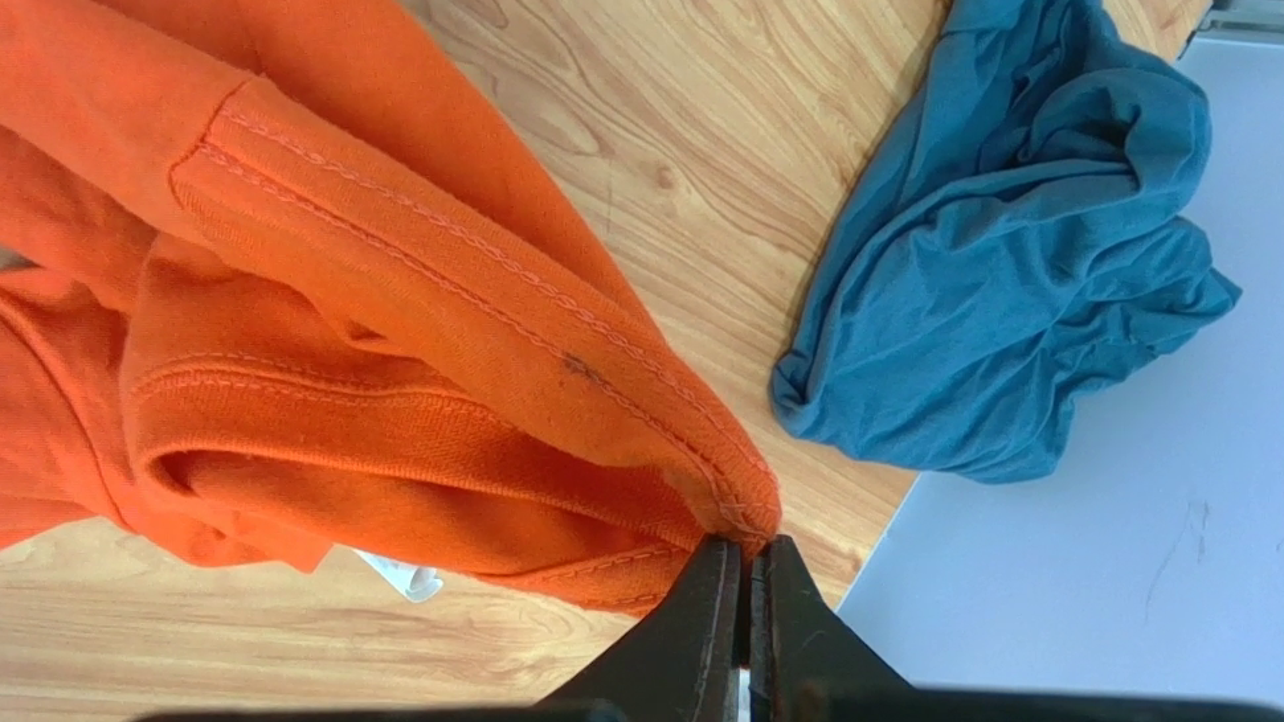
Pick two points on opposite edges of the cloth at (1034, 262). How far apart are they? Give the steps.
Physical size ≈ 22.5 cm
Opposite edges: (928, 469), (1143, 52)
Apparent size = √((1143 - 928)² + (469 - 52)²) = 469 px
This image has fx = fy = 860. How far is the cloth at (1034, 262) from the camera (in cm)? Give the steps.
Depth = focal length · physical size / apparent size = 860 · 22.5 / 469 = 41.3 cm
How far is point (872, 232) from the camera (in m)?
0.388
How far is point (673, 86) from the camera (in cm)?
31.4
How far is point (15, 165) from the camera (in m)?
0.199
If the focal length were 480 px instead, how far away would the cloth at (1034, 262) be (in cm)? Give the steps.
Depth = focal length · physical size / apparent size = 480 · 22.5 / 469 = 23.0 cm
